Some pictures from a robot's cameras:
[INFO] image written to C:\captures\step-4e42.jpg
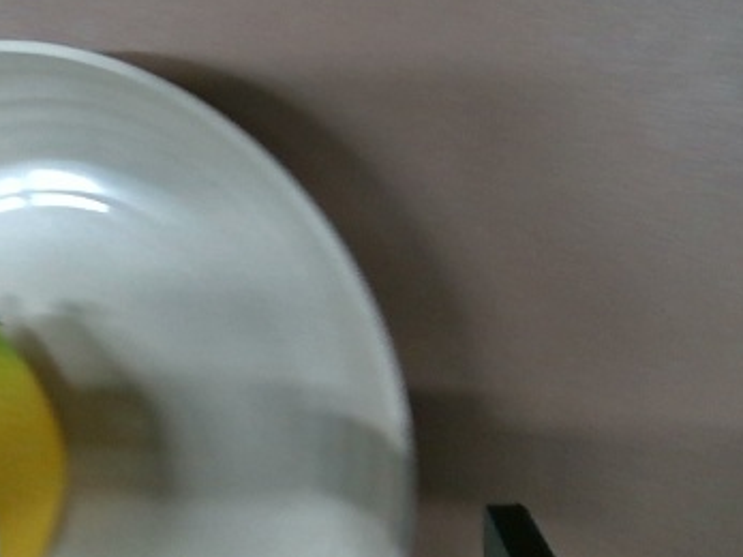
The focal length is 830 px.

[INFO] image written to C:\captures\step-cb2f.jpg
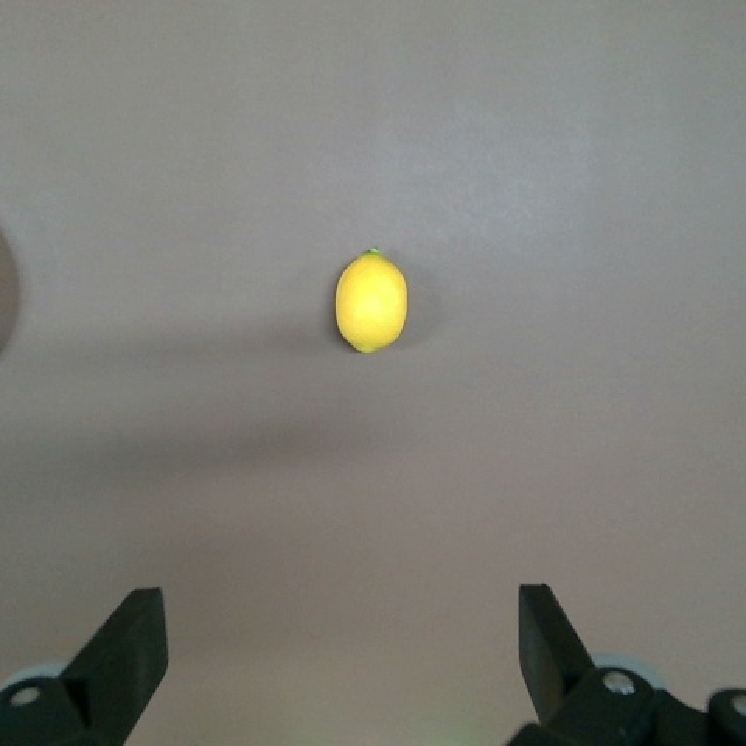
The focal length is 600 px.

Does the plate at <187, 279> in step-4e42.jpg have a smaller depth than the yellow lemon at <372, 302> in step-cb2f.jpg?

yes

